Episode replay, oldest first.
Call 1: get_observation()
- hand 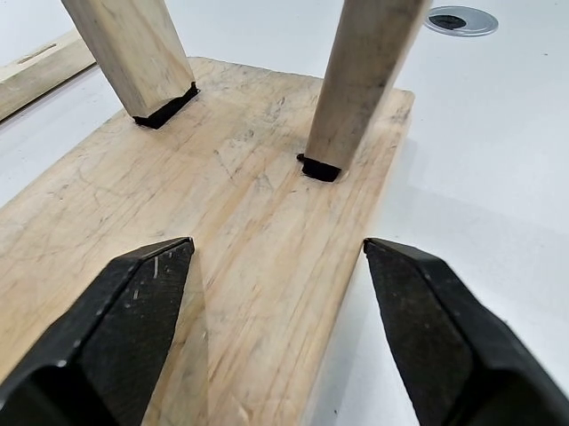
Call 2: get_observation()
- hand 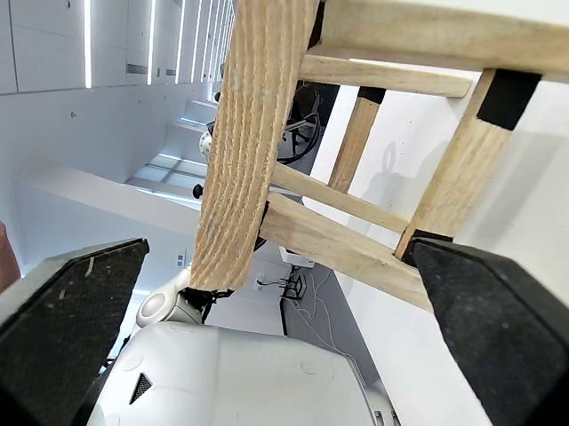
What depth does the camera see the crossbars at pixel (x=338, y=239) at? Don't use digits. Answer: fourteen centimetres
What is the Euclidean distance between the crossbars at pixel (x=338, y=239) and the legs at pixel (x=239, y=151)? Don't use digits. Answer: seven centimetres
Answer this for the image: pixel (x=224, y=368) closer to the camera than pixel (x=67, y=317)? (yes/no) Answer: no
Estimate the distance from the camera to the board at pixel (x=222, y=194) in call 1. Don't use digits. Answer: twelve centimetres
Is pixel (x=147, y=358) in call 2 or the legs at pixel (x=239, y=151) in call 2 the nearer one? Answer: the legs at pixel (x=239, y=151) in call 2
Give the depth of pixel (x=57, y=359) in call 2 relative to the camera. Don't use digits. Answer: six centimetres
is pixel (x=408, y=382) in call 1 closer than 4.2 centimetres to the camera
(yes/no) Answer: no
